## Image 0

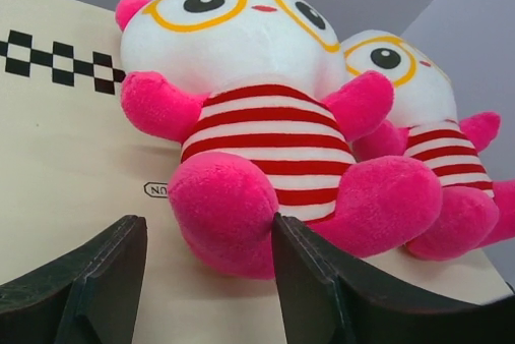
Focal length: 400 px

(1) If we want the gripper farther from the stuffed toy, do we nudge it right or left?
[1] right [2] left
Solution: [2]
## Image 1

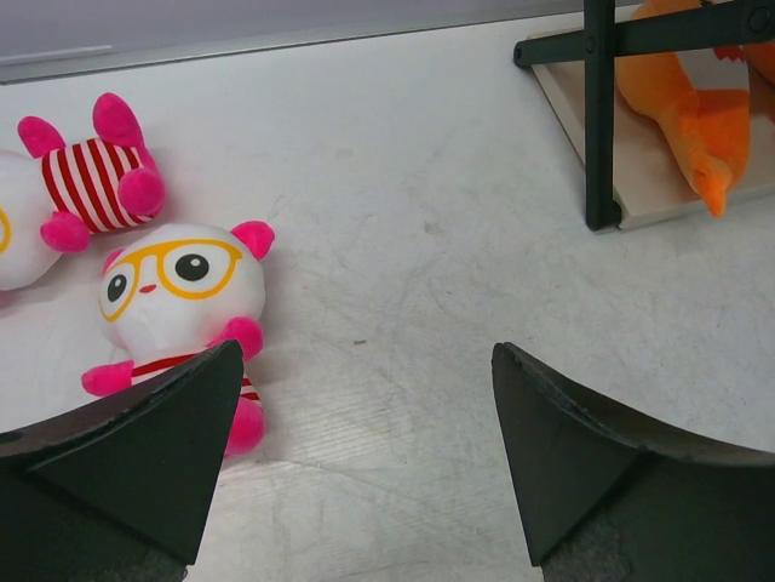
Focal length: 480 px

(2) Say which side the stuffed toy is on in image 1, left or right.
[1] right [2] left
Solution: [2]
